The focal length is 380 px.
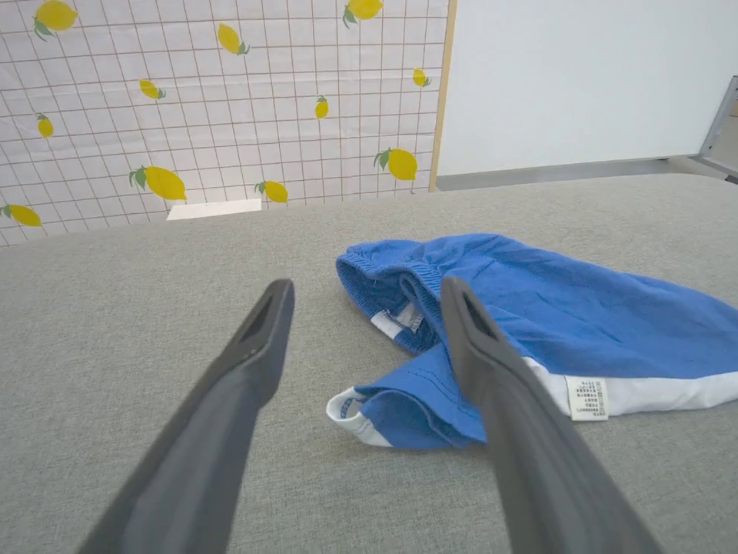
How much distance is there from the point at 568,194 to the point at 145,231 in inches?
20.93

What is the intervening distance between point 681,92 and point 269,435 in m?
1.685

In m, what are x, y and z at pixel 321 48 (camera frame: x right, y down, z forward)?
(-0.100, -0.489, 0.772)

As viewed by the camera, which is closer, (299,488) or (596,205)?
(299,488)

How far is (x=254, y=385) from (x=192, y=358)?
8.49 inches

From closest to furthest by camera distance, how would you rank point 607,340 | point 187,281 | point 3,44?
point 607,340, point 187,281, point 3,44

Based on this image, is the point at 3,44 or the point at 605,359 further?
the point at 3,44

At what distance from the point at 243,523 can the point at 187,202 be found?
2.852 ft

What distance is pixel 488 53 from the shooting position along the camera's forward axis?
103.1cm

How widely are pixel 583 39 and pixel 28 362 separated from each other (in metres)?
1.415

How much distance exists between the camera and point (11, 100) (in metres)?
0.685

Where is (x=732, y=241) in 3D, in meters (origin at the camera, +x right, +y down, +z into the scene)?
(0.394, -0.039, 0.407)

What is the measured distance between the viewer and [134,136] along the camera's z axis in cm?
78.4

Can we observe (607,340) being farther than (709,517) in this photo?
Yes

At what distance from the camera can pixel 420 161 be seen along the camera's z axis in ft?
3.239

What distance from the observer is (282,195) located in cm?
95.4

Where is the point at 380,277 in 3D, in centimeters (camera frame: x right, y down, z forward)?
(0.8, -0.1, 25.9)

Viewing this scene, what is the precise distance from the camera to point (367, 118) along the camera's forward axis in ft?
2.907

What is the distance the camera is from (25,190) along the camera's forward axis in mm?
794

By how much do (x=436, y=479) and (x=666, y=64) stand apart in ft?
5.101

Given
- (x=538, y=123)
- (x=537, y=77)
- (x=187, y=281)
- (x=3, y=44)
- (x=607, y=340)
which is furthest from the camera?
(x=538, y=123)

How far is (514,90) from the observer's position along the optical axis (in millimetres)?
1116

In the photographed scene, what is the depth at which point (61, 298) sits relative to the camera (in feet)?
1.033
